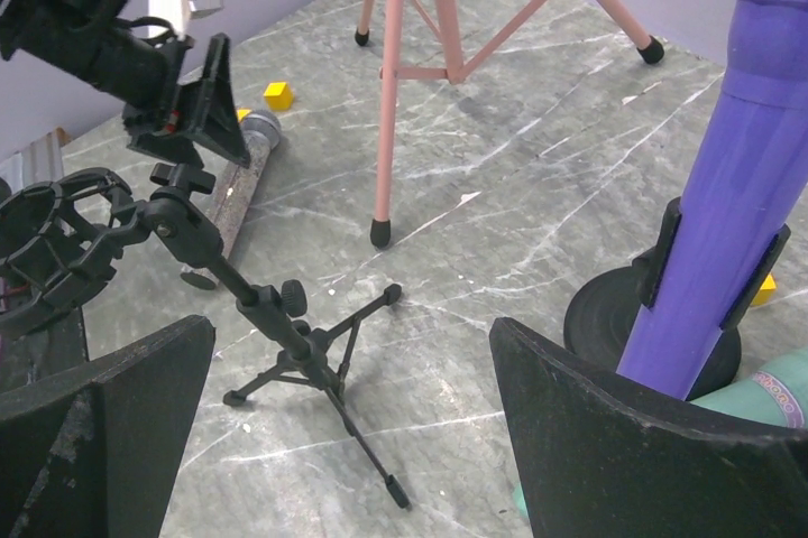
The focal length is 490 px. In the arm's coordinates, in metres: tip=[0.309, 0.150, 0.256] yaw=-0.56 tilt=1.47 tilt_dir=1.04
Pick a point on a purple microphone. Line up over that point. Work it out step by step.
Purple microphone: pixel (746, 191)
Going straight down, the gripper lands at: (452, 482)
Offset right in the image ≈ 0.135 m
Offset up in the image ≈ 0.047 m
Image right, in the arm's axes = (cos(yaw), sin(yaw)) = (cos(-0.56), sin(-0.56)) = (0.847, -0.531)
Image up, in the arm's axes = (-sin(yaw), cos(yaw)) = (0.531, 0.847)
Move = offset right × image right + offset up × image up = 0.135 × (0.847, -0.531) + 0.047 × (0.531, 0.847) = (0.139, -0.032) m
Goal = tip + move = (0.309, 0.150) + (0.139, -0.032) = (0.448, 0.118) m
Length of the move = √(0.139² + (-0.032)²) = 0.143 m
Lined up before the move (within 0.02 m)? 0.143 ≥ 0.02, so no
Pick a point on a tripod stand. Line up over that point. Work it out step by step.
Tripod stand: pixel (264, 303)
Going straight down, the gripper lands at: (452, 482)
Offset right in the image ≈ -0.073 m
Offset up in the image ≈ 0.063 m
Image right, in the arm's axes = (cos(yaw), sin(yaw)) = (cos(-0.56), sin(-0.56)) = (0.847, -0.531)
Image up, in the arm's axes = (-sin(yaw), cos(yaw)) = (0.531, 0.847)
Move = offset right × image right + offset up × image up = -0.073 × (0.847, -0.531) + 0.063 × (0.531, 0.847) = (-0.028, 0.092) m
Goal = tip + move = (0.309, 0.150) + (-0.028, 0.092) = (0.281, 0.242) m
Length of the move = √((-0.028)² + 0.092²) = 0.096 m
Lined up before the move (within 0.02 m)? 0.096 ≥ 0.02, so no
